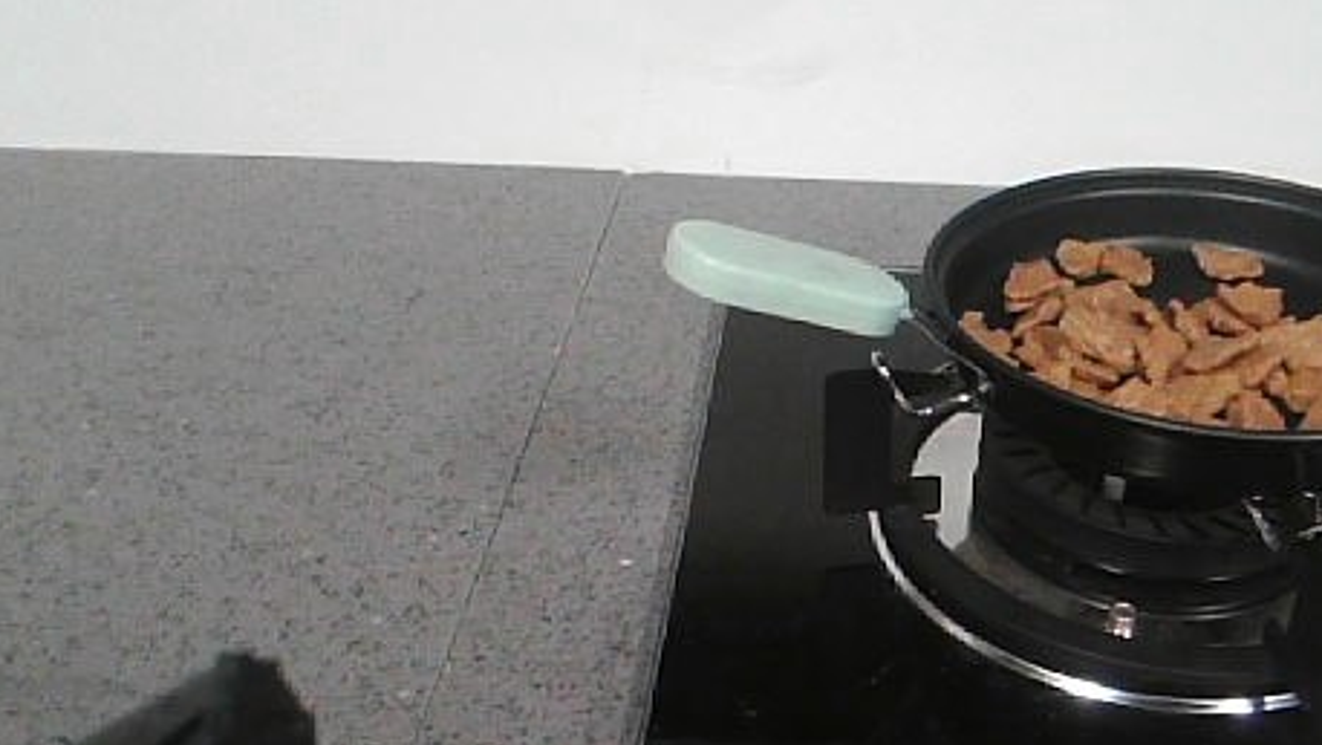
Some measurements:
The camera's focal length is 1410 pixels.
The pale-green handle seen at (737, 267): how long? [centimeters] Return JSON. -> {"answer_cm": 6.4}
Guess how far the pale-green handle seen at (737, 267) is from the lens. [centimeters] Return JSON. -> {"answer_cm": 34.5}
